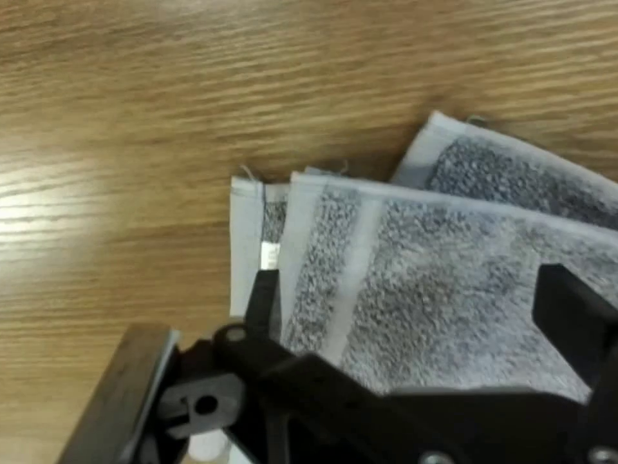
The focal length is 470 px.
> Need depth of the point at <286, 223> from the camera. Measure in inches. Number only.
8.3
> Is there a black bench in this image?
No.
